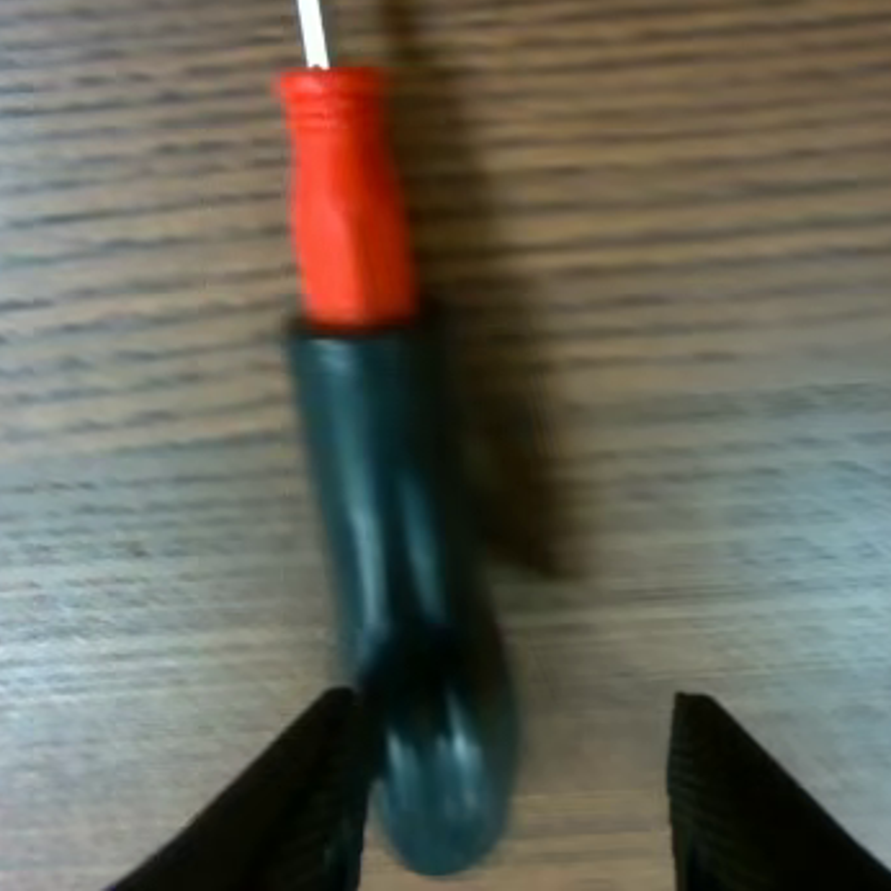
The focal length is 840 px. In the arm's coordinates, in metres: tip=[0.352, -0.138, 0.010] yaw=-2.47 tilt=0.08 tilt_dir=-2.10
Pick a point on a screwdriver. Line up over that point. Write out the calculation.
Screwdriver: pixel (421, 647)
Spot straight below the gripper: (513, 675)
Error right in the image ≈ -0.011 m
Error up in the image ≈ 0.007 m
Image right, in the arm's axes = (cos(yaw), sin(yaw)) = (cos(-2.47), sin(-2.47)) = (-0.783, -0.622)
Image up, in the arm's axes = (-sin(yaw), cos(yaw)) = (0.622, -0.783)
Move = error right * image right + error up * image up = -0.011 * (-0.783, -0.622) + 0.007 * (0.622, -0.783) = (0.013, 0.001) m
Goal = tip + move = (0.352, -0.138) + (0.013, 0.001) = (0.365, -0.137) m
Distance to move = sqrt(0.013^2 + 0.001^2) = 0.013 m
Lined up before moving (within 0.02 m)? 0.013 < 0.02, so yes
